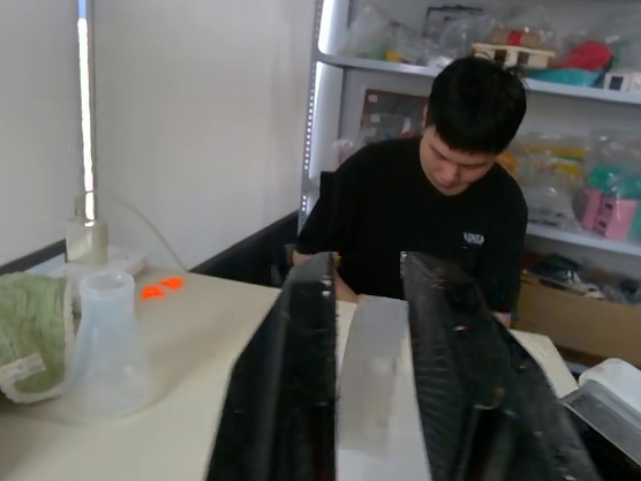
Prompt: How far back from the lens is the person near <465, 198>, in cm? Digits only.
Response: 97.1

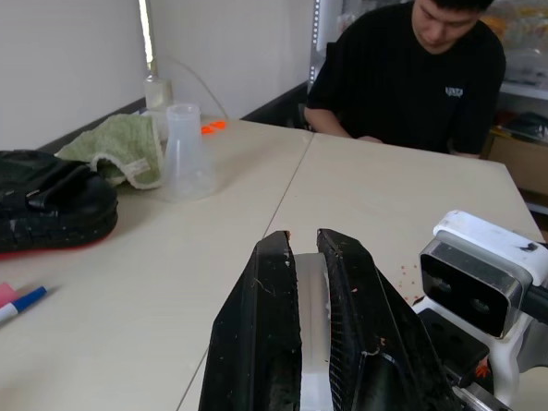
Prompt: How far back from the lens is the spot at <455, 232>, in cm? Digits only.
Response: 15.9

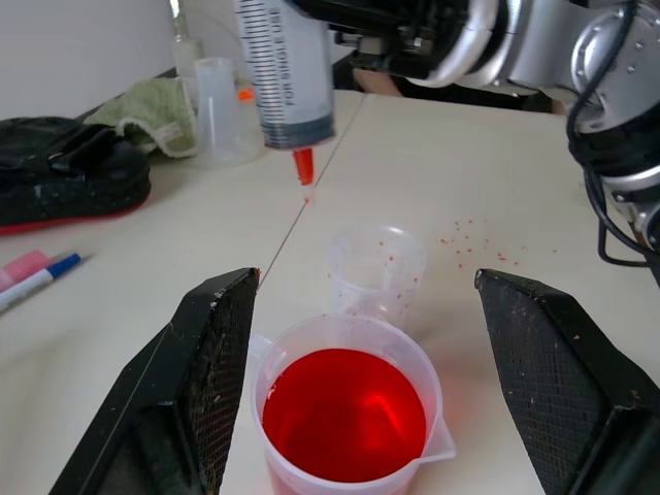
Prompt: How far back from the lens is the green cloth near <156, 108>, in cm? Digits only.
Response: 59.2

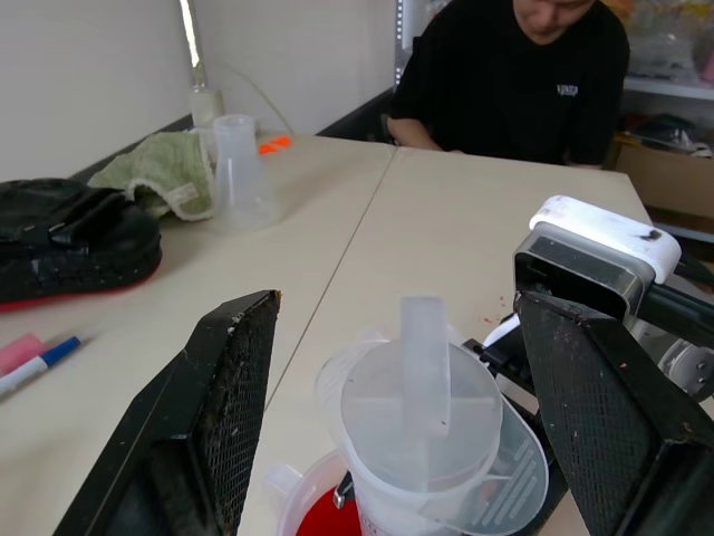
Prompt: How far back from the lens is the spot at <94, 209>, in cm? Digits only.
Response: 43.1

